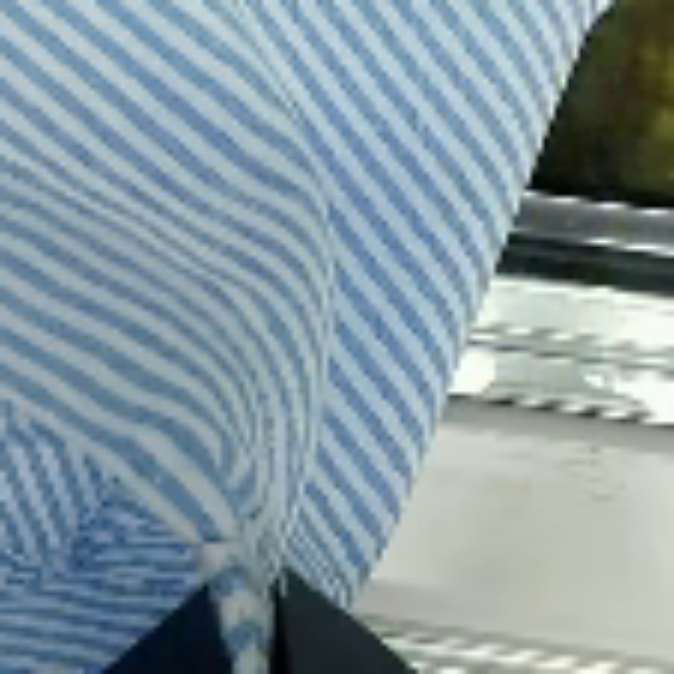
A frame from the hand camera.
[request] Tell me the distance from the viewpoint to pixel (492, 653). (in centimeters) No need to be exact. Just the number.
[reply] 42
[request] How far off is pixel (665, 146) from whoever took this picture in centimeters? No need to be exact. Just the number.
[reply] 36
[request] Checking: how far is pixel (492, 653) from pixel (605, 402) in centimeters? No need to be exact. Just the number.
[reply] 9
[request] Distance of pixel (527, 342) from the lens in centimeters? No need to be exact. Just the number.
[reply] 38
